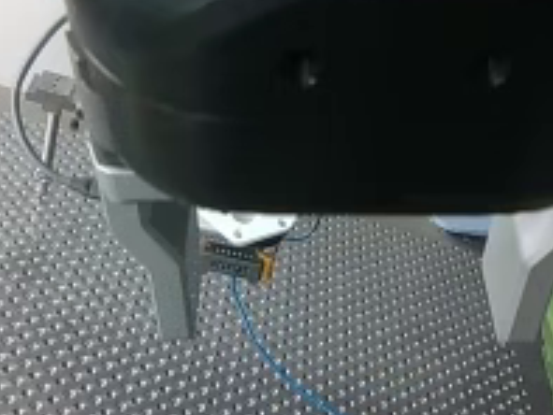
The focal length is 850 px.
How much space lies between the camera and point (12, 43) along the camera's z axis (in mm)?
1511

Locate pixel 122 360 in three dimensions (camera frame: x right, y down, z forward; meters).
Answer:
(-0.127, 0.125, 0.692)

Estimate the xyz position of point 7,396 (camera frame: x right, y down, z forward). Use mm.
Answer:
(-200, 140, 626)

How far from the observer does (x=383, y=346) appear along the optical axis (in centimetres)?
81.4

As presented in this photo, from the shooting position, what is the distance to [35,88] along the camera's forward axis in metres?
0.784

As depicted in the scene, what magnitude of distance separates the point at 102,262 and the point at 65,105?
14.7 centimetres

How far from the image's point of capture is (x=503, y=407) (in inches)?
31.02

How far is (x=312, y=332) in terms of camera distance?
0.799 metres

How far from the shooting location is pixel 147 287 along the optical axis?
2.540 feet

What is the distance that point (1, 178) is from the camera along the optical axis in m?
0.859

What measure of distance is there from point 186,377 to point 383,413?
6.93 inches

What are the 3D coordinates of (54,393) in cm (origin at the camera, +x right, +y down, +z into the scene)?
(-16.9, 14.2, 64.1)

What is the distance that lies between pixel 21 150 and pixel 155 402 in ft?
1.216

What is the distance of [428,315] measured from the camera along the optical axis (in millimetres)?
880

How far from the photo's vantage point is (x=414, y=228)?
103.0cm

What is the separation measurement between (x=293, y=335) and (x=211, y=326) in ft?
0.259
